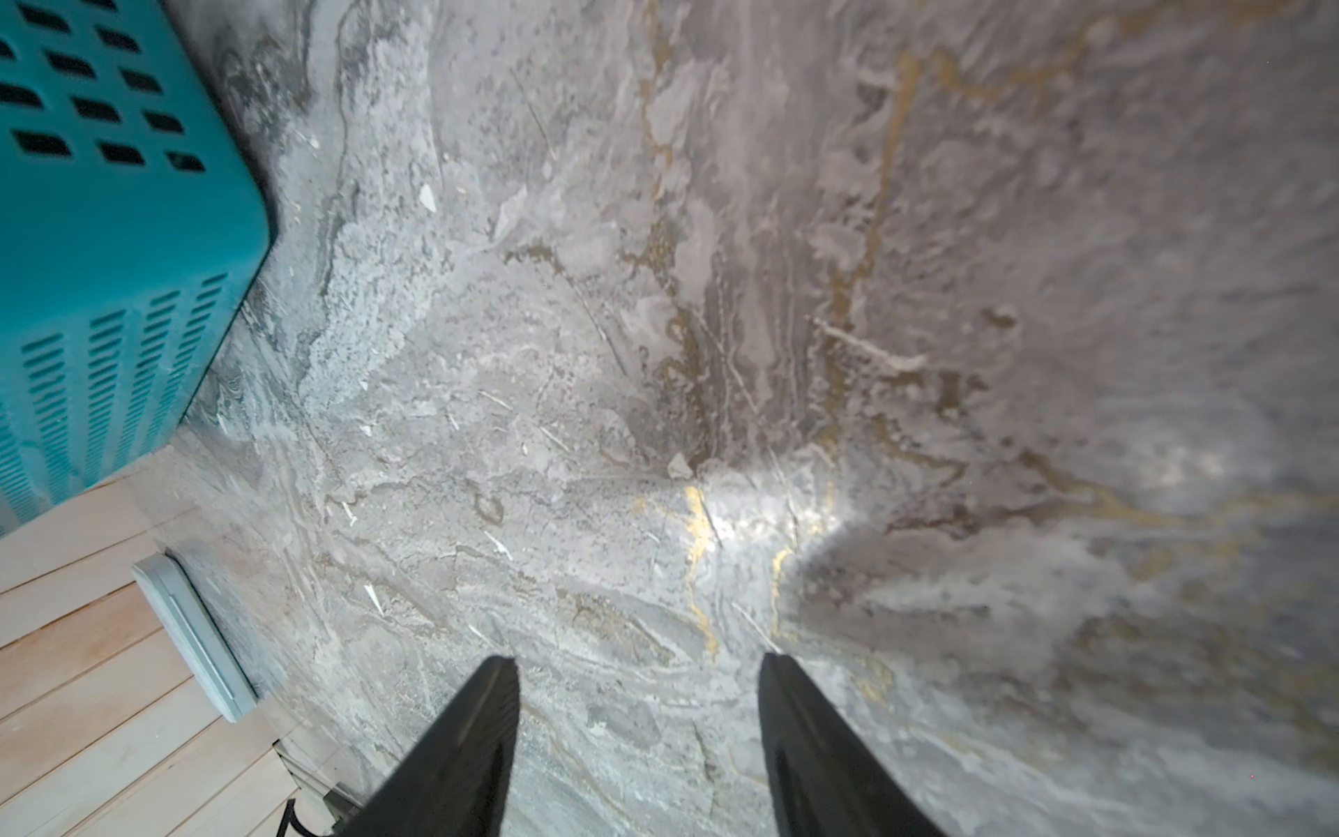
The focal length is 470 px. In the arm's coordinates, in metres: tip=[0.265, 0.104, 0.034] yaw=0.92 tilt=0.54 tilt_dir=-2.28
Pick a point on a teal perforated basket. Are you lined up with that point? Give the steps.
Teal perforated basket: at (132, 207)
Where the gripper would land: (706, 600)
Gap right in the picture ≈ -0.151 m
Gap up in the picture ≈ 0.079 m
Picture right, in the arm's axes = (cos(yaw), sin(yaw)) = (cos(0.92), sin(0.92)) = (0.606, 0.796)
Picture up, in the arm's axes = (-sin(yaw), cos(yaw)) = (-0.796, 0.606)
Move = gap right * picture right + gap up * picture up = -0.151 * (0.606, 0.796) + 0.079 * (-0.796, 0.606) = (-0.154, -0.072) m
Target = tip + move = (0.265, 0.104) + (-0.154, -0.072) = (0.111, 0.032) m
Length of the move = sqrt((-0.154)^2 + (-0.072)^2) = 0.170 m
Lined up (within 0.02 m)? 0.170 >= 0.02, so no
